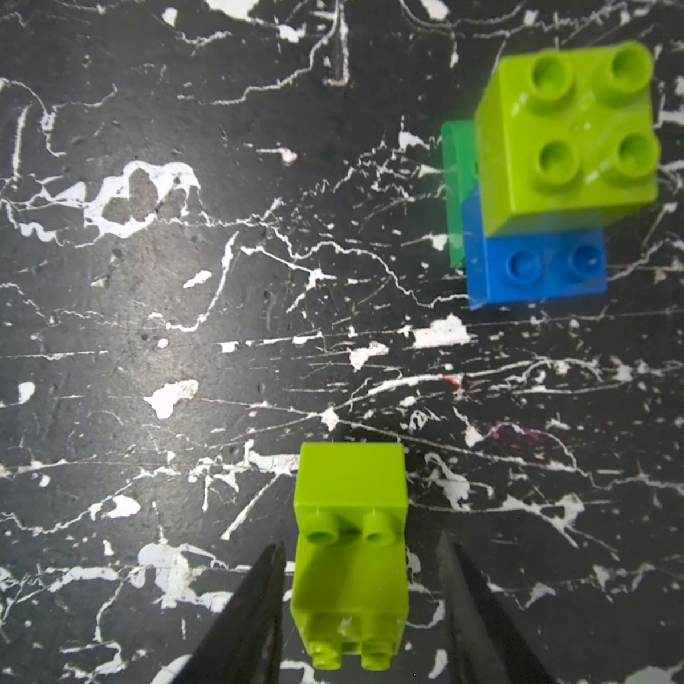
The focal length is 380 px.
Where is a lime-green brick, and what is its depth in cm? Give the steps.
Pixel: (351, 594)
Edge pixels: (296, 556), (406, 556)
Apparent span = 406 - 296 = 110 px
Real span ≈ 2.7 cm
Depth = focal length · real span / apparent span = 380 · 2.7 / 110 = 9.3 cm
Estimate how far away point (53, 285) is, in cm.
14.1
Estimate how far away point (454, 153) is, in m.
0.12
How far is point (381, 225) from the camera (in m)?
0.14
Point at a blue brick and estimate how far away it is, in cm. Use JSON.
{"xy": [548, 264], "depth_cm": 10.1}
